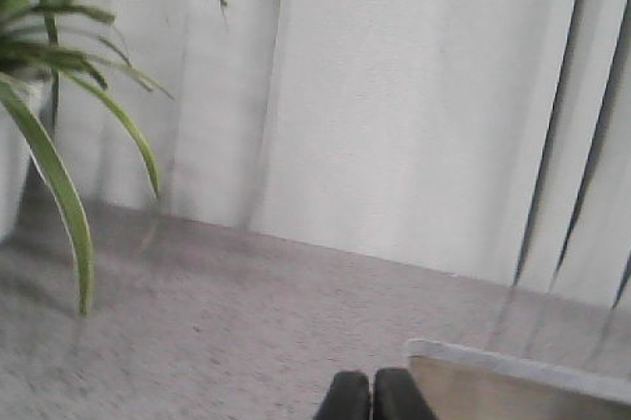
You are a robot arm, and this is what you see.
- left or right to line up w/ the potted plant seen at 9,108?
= left
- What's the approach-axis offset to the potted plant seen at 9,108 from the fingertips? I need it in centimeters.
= 30.0
